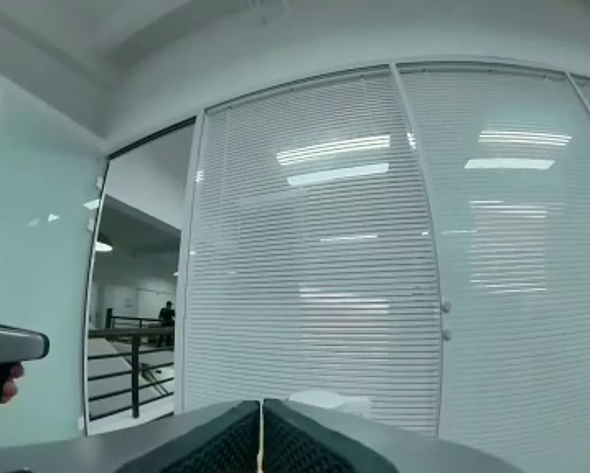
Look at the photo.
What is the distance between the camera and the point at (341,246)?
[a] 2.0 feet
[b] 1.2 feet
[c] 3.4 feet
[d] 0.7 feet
c
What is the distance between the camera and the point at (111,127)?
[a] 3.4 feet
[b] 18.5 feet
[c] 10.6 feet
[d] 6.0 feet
d
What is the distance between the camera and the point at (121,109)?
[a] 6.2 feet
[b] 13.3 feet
a
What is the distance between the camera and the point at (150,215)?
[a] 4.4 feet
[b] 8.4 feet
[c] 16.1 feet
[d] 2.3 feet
b
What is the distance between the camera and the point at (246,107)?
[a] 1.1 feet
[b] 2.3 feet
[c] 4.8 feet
c
